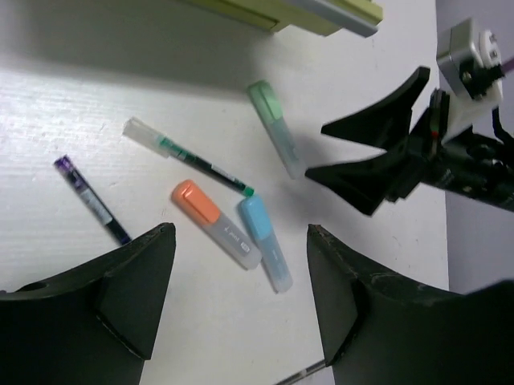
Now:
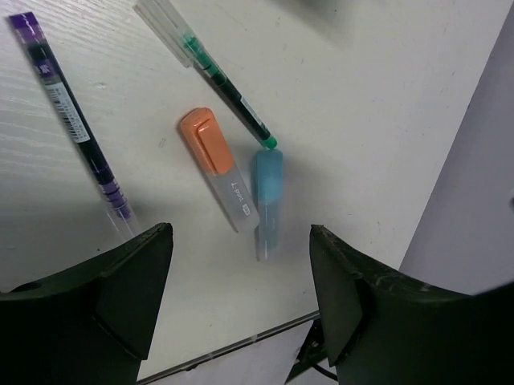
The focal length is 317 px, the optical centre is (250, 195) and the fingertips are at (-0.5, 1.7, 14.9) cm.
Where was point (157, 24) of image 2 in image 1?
[139, 138]
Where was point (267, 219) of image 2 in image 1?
[268, 252]
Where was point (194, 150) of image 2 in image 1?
[188, 211]
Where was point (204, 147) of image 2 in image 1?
[193, 207]
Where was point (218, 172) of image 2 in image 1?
[210, 222]
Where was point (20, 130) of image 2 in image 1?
[69, 225]
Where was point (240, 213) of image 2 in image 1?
[241, 251]
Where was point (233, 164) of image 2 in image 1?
[221, 213]
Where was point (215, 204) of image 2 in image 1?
[219, 250]
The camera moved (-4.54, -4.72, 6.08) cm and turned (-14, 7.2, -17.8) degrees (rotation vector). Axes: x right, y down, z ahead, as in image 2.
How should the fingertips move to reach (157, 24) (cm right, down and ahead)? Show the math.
Same point in image 1: (139, 138)
Lens distortion: small
With the camera's turn undone = (139, 138) rotated by (14, -7.2, 17.8) degrees = (119, 4)
Disparity in x = 119 − 157 = -38 px
Pixels from centre = 119 − 250 = -131 px
Depth = (focal length × move right − pixels from centre × move ahead) ÷ disparity = (317 × (-4.54) − (-131) × 6.08) ÷ (-38) = (-1439.18 − (-796.48)) ÷ (-38) = -642.7 ÷ (-38) = 16.9 cm
Right of the camera ≈ -5.0 cm
Down from the camera ≈ -9.3 cm
Offset = (right, down, depth) − fingertips = (-5.0, -9.3, 16.9) − (-0.5, 1.7, 14.9) = (-4.5, -11.0, 2.0) cm
Would the fingertips close on that exact spot? no
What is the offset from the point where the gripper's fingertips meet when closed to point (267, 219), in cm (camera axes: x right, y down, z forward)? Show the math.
Same point in image 1: (268, 252)
Lens distortion: small
With the camera's turn undone = (268, 252) rotated by (14, -7.2, 17.8) degrees = (222, 172)
Disparity in y = 172 − 219 = -47 px
Pixels from centre = 172 − 195 = -23 px
Depth = (focal length × move down − pixels from centre × move ahead) ÷ disparity = (317 × (-4.72) − (-23) × 6.08) ÷ (-47) = (-1496.24 − (-139.84)) ÷ (-47) = -1356.4 ÷ (-47) = 28.9 cm
Right of the camera = (x − centre x) × depth ÷ focal length = (267 − 250) × 28.9 ÷ 317 = 1.5 cm
Down from the camera = (y − centre y) × depth ÷ focal length = (219 − 195) × 28.9 ÷ 317 = 2.2 cm
Offset = (right, down, depth) − fingertips = (1.5, 2.2, 28.9) − (-0.5, 1.7, 14.9) = (2.0, 0.5, 14.0) cm
Would the fingertips close on that exact spot? no
